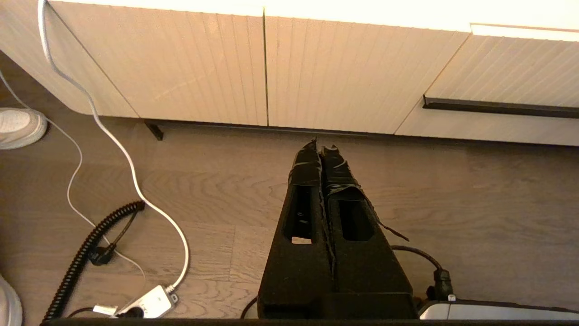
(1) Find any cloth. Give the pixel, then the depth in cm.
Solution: I'd need a view that shows the cloth, and this one doesn't.
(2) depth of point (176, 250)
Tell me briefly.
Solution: I'd say 71.2 cm.
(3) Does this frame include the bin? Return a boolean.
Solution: False
